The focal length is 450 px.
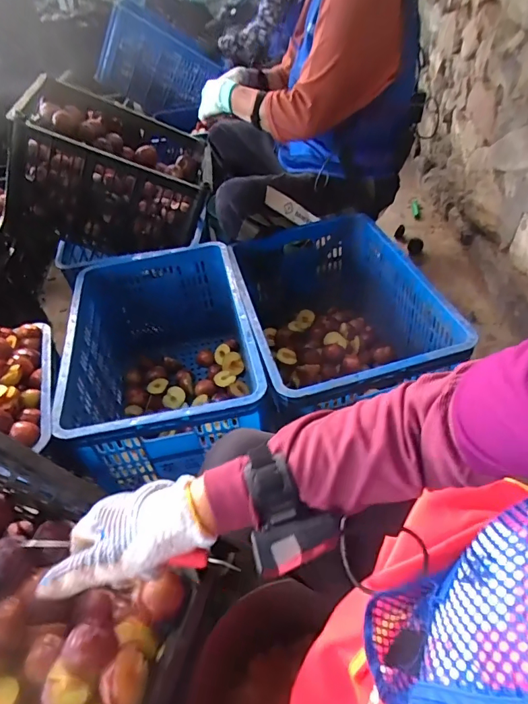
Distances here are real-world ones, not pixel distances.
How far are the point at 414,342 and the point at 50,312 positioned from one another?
1172 millimetres

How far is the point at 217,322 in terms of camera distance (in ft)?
4.265

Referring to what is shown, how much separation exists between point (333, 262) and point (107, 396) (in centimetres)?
71.8

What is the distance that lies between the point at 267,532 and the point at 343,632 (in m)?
0.170

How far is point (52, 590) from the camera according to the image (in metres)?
0.356

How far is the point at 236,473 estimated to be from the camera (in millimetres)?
376

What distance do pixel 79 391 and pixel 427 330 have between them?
0.729 metres

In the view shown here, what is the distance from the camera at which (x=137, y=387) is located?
1.220 meters

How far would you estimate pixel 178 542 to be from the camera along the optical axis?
0.370 metres

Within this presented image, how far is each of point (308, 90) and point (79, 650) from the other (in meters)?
1.050

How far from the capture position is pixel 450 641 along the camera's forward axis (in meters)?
0.266

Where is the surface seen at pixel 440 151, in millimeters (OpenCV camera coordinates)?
(649, -740, 1653)

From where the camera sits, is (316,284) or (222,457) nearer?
(222,457)

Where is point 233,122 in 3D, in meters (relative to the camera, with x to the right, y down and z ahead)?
(-0.088, -0.660, 1.288)

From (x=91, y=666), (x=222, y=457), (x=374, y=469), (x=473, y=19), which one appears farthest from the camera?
(x=473, y=19)

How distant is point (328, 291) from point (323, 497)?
101.9 centimetres

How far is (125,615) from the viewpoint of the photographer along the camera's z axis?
0.494m

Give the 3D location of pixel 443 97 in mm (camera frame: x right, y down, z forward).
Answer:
(597, -846, 1495)

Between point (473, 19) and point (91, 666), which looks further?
point (473, 19)

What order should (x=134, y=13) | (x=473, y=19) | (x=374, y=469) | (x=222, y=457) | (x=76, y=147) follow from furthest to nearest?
(x=134, y=13), (x=473, y=19), (x=76, y=147), (x=222, y=457), (x=374, y=469)

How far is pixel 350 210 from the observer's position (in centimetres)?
117.2

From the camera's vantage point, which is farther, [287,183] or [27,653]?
[287,183]

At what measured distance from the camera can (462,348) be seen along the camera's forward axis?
0.769 m
